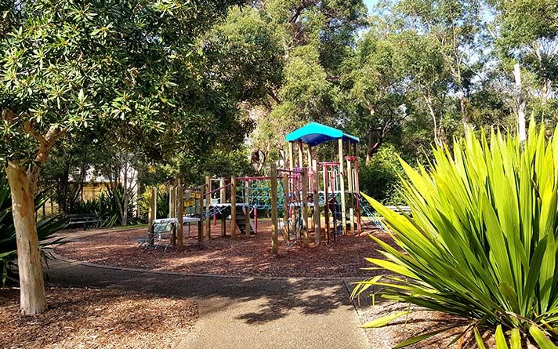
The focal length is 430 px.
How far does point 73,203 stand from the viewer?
1878 cm

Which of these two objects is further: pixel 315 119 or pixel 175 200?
pixel 315 119

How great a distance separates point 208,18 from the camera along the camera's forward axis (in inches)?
259

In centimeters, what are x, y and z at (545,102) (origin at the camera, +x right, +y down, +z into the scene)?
(1418, -383, 2272)

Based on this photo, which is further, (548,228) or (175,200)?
(175,200)

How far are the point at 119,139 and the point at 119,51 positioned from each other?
3.99 m

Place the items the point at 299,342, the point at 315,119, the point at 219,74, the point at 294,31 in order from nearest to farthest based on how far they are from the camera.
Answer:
1. the point at 299,342
2. the point at 219,74
3. the point at 315,119
4. the point at 294,31

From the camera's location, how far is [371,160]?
78.0 feet

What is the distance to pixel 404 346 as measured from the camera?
3.26 meters

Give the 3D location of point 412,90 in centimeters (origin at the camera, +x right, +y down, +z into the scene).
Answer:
(787, -494, 2518)

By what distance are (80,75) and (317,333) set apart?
309cm

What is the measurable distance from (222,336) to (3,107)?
9.06 ft

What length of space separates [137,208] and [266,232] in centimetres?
931

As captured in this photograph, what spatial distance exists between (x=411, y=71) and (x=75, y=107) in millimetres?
22592

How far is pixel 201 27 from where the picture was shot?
6695mm

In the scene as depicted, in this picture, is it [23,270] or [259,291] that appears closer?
[23,270]

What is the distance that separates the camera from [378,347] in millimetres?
3600

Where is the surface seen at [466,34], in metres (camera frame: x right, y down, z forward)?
(11.93, -8.87, 27.17)

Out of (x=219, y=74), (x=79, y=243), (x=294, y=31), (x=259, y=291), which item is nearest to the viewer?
(x=259, y=291)

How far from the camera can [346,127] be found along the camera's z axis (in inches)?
924

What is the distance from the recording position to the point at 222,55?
7711mm

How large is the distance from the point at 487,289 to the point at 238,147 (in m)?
6.35

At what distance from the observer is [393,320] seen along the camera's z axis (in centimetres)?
416
